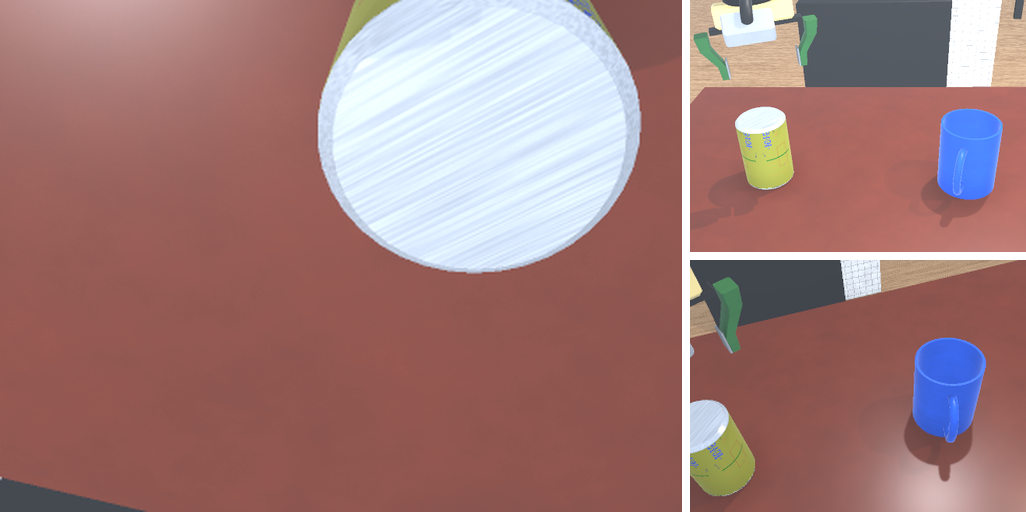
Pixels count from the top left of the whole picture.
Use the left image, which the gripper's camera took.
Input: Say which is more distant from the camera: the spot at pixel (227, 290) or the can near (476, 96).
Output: spot at pixel (227, 290)
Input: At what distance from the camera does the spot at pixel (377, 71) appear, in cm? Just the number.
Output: 15.7
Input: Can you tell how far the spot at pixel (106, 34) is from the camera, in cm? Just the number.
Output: 27.7
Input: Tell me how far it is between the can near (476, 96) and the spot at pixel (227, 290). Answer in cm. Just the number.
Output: 20.5
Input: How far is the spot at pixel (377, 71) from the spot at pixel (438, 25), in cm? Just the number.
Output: 1.7
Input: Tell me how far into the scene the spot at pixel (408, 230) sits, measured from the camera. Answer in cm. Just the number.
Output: 17.9
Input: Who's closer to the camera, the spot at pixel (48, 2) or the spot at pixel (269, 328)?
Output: spot at pixel (48, 2)
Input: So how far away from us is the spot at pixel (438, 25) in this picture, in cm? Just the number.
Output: 15.0
